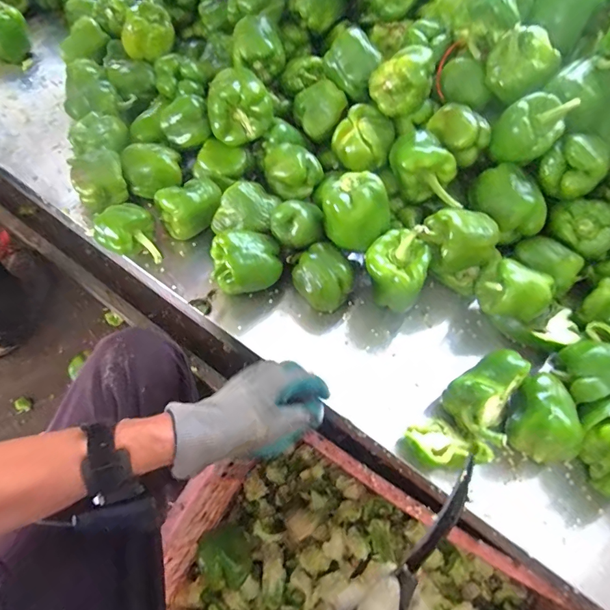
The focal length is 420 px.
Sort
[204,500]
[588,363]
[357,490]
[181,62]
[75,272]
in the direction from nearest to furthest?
[588,363]
[204,500]
[181,62]
[357,490]
[75,272]

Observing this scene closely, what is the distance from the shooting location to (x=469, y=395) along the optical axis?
17.54 inches

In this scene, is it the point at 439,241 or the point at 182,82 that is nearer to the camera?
the point at 439,241

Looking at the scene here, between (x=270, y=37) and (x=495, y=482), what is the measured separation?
66.5 centimetres

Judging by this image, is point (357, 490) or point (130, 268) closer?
point (130, 268)

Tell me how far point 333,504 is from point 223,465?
0.771 feet

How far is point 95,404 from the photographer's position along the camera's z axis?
40.2 centimetres

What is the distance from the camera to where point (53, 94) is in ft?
2.376

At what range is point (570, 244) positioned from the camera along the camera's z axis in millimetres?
543

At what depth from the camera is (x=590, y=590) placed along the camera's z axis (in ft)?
1.330

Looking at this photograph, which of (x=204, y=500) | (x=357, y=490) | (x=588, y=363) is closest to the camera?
(x=588, y=363)

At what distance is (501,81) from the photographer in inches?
20.61

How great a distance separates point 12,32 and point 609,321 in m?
1.017

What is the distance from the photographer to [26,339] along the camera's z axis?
2.812 feet

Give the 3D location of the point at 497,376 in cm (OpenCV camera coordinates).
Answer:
(21.0, 7.8, 46.0)

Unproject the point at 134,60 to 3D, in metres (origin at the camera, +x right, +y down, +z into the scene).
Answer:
(-0.279, -0.400, 0.690)

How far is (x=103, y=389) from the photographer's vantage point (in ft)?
1.343

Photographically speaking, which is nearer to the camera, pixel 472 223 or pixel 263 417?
pixel 263 417

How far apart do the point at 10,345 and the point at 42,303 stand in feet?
0.338

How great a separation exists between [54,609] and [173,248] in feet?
1.357

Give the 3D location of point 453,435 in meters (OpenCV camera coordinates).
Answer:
(0.163, 0.143, 0.463)

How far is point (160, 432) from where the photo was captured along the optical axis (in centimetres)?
35.1

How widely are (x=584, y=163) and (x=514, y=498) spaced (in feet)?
1.298
